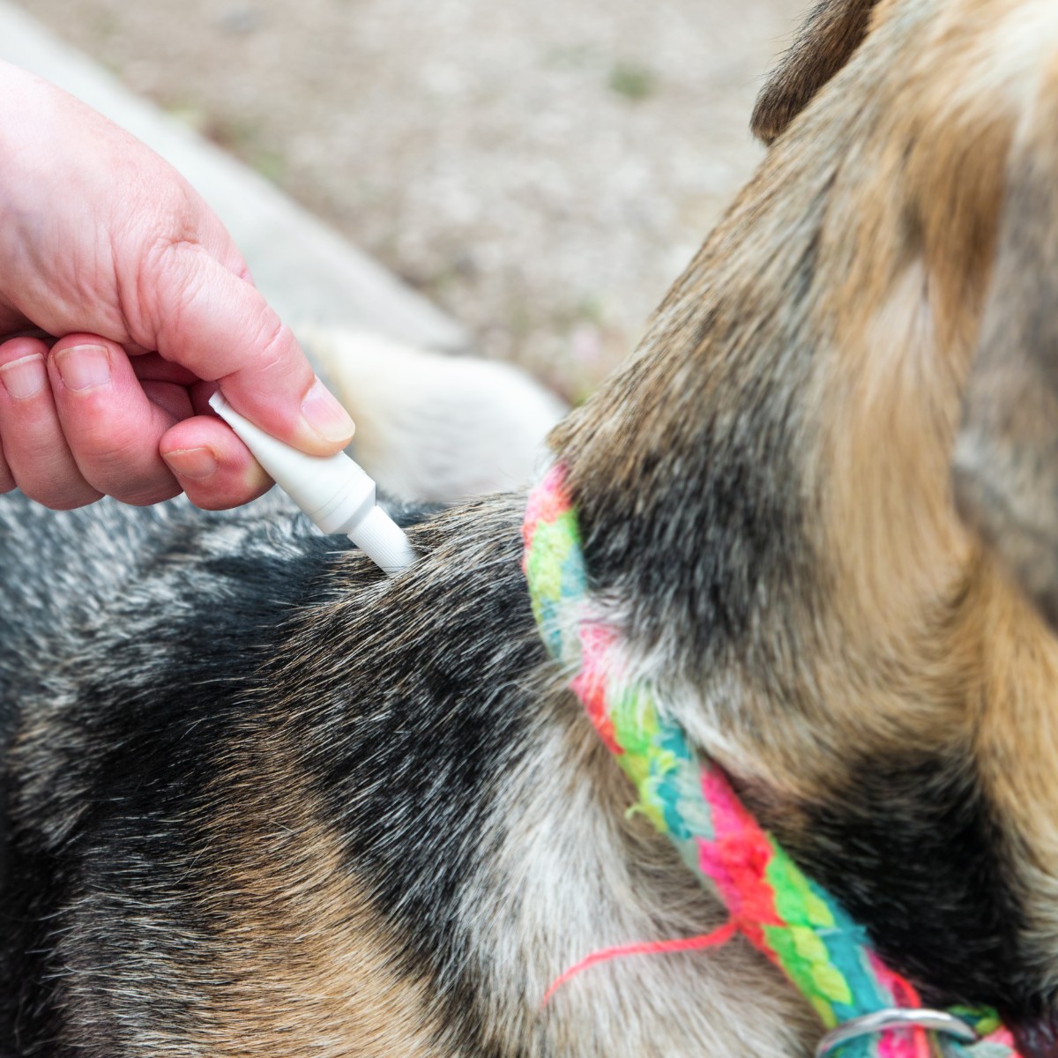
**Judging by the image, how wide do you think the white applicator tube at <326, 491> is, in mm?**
18 mm

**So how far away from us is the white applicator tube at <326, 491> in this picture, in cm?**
43.8 cm

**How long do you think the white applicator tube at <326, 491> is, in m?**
0.068 m

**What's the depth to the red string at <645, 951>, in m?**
0.402 m

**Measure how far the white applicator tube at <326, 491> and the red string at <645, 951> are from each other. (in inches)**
5.5 in

